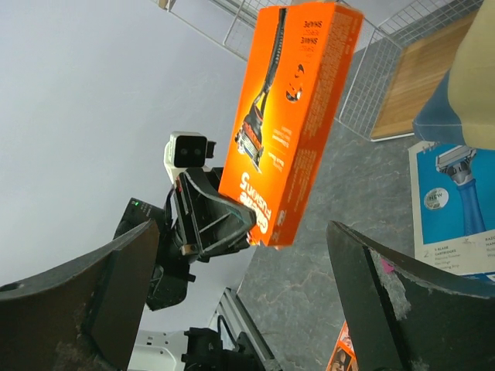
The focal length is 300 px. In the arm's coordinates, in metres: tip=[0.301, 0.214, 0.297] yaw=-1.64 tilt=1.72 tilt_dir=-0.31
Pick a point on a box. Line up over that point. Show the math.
Box: at (303, 42)
Where the gripper would land: right of the image
Offset right in the image ≈ 0.081 m (as if seen from straight overhead; perspective puts the point's pixel left of the landing spot)
Offset up in the image ≈ 0.109 m
Image right, in the arm's axes = (cos(yaw), sin(yaw)) = (cos(-1.64), sin(-1.64)) = (-0.069, -0.998)
Image up, in the arm's axes = (-sin(yaw), cos(yaw)) = (0.998, -0.069)
Move = offset right × image right + offset up × image up = 0.081 × (-0.069, -0.998) + 0.109 × (0.998, -0.069) = (0.103, -0.088) m
Goal = tip + move = (0.301, 0.214) + (0.103, -0.088) = (0.404, 0.126) m
Length of the move = √(0.103² + (-0.088)²) = 0.135 m
Lined up before the move (within 0.02 m)? 0.135 ≥ 0.02, so no
